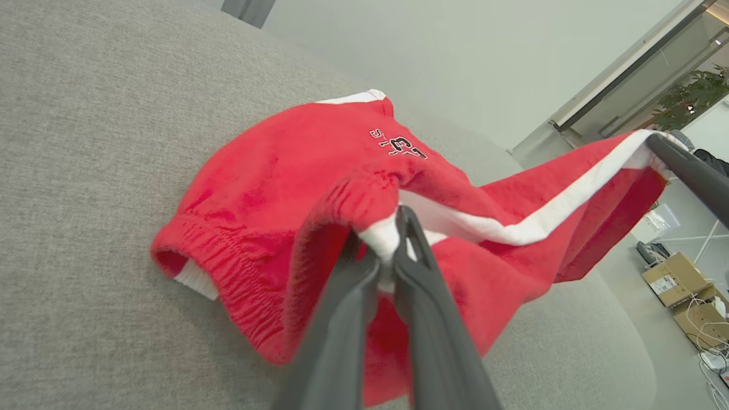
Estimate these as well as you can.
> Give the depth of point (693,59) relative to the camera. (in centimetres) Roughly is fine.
363 centimetres
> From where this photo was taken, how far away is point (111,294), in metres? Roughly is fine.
0.14 metres
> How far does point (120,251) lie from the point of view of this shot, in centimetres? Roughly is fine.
15 centimetres
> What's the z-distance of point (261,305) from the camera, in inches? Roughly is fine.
6 inches
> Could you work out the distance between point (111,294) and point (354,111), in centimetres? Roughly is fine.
24 centimetres
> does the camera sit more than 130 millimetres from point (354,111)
yes
